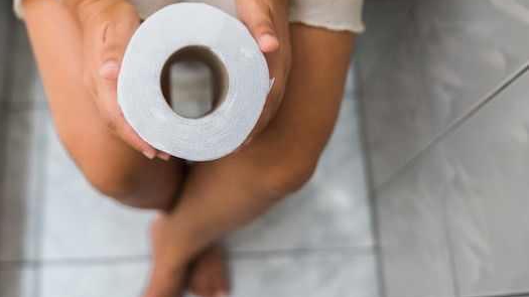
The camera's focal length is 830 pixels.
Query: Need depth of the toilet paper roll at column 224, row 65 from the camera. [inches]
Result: Approximately 22.8 in.
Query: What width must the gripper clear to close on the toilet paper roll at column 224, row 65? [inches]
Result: Something like 4.3 in.
